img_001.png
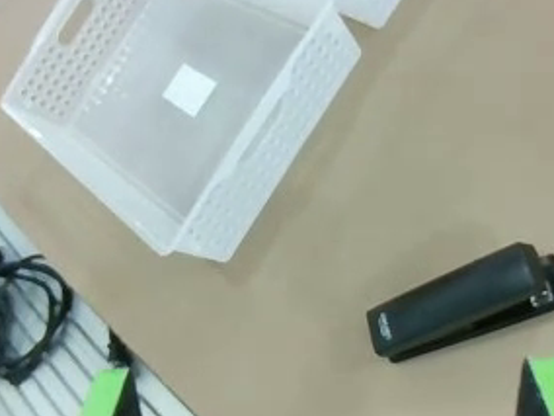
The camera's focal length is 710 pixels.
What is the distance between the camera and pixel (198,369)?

52.1 centimeters

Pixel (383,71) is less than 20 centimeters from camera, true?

no

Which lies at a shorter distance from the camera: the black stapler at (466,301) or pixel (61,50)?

the black stapler at (466,301)

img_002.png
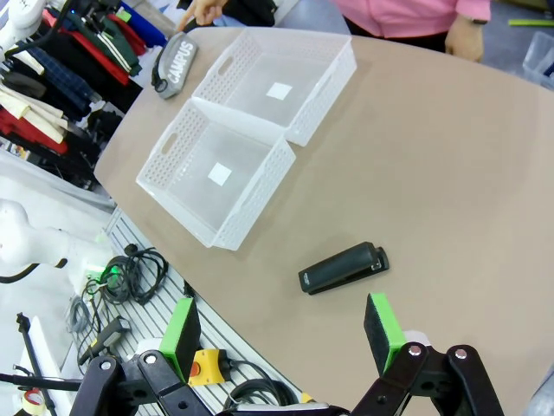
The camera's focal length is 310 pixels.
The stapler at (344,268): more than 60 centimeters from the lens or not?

no

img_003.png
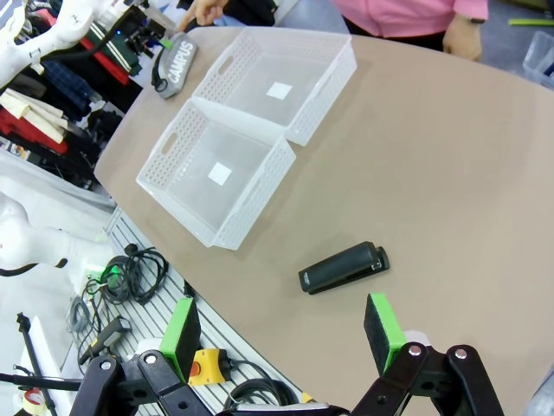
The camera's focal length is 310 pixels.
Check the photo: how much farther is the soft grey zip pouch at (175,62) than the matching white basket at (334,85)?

29.2 centimeters

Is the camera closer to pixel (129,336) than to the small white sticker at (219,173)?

no

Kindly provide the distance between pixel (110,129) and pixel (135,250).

263.3 centimeters

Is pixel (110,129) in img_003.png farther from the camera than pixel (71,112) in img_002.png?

yes

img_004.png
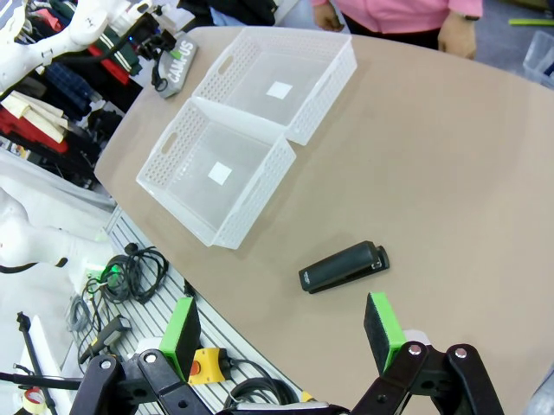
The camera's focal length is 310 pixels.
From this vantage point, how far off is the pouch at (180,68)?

79.7 centimeters

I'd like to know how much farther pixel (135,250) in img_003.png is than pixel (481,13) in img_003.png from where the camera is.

43.3 centimeters

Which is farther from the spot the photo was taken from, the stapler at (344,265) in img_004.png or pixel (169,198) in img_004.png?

pixel (169,198) in img_004.png

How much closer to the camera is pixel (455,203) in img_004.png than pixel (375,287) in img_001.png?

8.4 centimeters

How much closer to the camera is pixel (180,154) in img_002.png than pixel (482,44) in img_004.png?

66.1 centimeters

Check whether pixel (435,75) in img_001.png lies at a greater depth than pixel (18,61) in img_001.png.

no

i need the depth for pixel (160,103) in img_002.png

83.0 centimeters

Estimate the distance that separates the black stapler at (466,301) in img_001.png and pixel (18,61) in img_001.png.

60.9 centimeters

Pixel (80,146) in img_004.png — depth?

244.7 centimeters

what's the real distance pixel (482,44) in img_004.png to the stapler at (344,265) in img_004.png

176.7 centimeters

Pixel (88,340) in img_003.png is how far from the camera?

85.3 centimeters

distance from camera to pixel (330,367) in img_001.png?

46.6 centimeters

